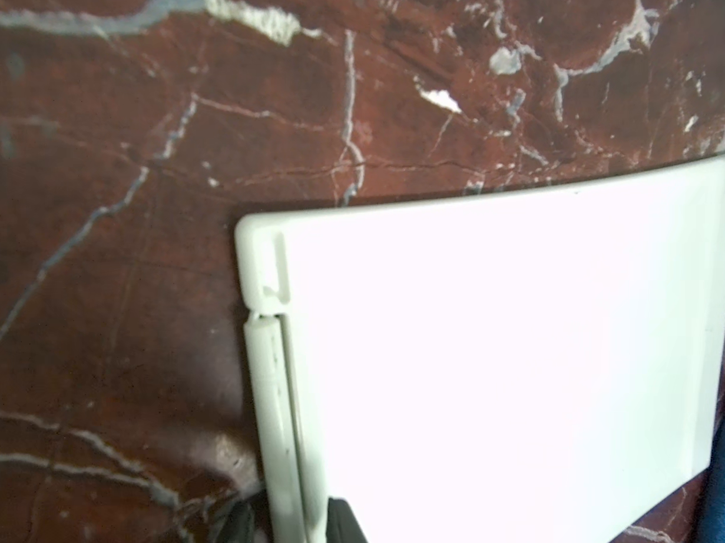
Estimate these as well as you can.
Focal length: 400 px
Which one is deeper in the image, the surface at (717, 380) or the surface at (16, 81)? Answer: the surface at (717, 380)
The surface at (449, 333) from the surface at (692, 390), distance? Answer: about 18.5 cm
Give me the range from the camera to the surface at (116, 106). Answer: about 6.8 cm
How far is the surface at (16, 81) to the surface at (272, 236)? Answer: about 5.2 cm
